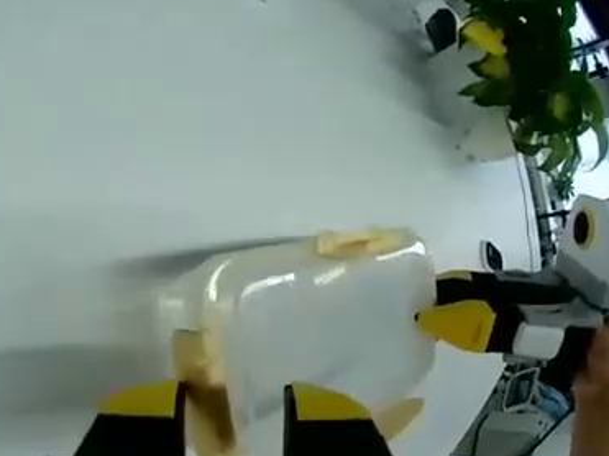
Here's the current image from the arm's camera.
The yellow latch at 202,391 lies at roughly 4.2 inches from the camera.
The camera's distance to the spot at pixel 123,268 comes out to 6.2 inches.
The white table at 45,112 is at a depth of 5.4 inches.
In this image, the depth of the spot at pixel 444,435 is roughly 15.4 inches.
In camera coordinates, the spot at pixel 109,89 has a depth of 6.5 inches.
